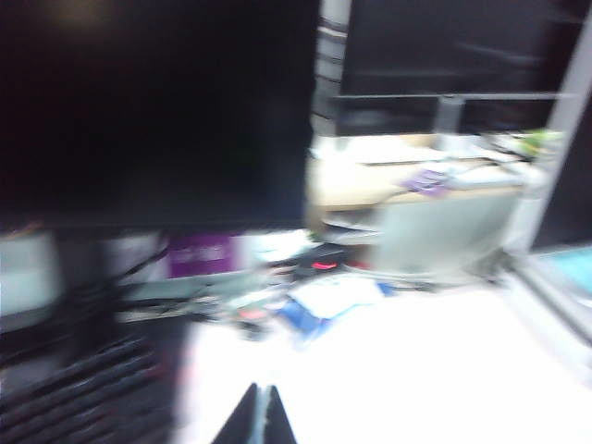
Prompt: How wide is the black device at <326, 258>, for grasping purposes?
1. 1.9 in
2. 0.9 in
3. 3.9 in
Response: 1

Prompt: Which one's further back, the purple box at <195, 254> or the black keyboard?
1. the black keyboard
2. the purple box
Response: 2

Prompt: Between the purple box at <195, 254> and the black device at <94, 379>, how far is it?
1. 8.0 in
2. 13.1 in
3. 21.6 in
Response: 1

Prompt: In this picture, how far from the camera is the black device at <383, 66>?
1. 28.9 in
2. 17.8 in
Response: 1

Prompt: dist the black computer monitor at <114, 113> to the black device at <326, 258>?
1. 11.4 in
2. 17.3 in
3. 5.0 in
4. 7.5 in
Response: 2

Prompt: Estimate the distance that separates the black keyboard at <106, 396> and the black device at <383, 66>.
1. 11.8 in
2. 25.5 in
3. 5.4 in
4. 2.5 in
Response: 2

